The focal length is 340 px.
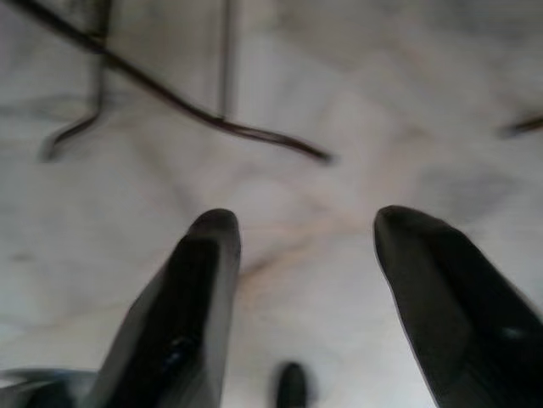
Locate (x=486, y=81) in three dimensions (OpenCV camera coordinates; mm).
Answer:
(502, -279, 785)

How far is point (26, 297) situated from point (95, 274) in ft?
0.53

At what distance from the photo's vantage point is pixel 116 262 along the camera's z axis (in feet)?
2.48

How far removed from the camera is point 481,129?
2.525 feet

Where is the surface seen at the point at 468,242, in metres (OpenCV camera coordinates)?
(0.041, 0.009, 0.070)

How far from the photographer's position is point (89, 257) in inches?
29.97

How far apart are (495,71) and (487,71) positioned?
17 mm

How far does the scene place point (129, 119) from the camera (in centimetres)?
82.0

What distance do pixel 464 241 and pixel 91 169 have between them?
0.87 meters

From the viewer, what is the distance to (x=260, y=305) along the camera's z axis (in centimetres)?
66.7

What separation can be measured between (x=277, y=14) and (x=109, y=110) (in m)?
0.48

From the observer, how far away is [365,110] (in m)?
0.79

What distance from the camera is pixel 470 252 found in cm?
6.8

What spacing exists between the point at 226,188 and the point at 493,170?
0.60m

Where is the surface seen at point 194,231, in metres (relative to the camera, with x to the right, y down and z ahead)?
(-0.018, 0.007, 0.081)

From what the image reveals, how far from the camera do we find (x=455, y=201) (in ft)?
2.47

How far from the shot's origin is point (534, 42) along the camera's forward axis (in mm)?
793

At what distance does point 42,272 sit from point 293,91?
2.314ft
